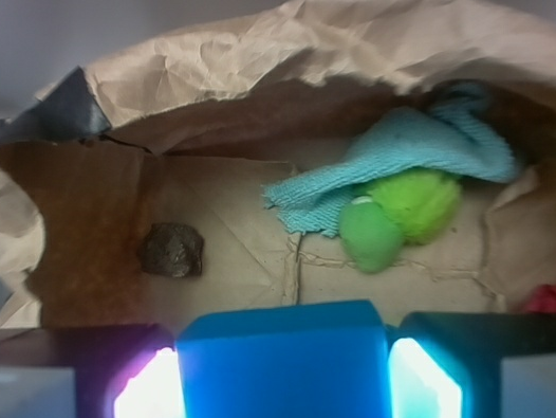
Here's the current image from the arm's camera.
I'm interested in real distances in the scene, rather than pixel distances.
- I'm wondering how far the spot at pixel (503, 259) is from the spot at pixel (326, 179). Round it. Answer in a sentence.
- As the crow flies, the spot at pixel (326, 179) to the spot at pixel (503, 259) is 5in.
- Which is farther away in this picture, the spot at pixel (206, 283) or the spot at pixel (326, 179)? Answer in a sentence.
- Of the two, the spot at pixel (206, 283) and the spot at pixel (326, 179), the farther is the spot at pixel (206, 283).
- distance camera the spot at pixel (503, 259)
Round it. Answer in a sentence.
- Measured from the camera, the spot at pixel (503, 259) is 9in away.
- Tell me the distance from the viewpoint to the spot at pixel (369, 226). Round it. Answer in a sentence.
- The camera is separated from the spot at pixel (369, 226) by 8in.
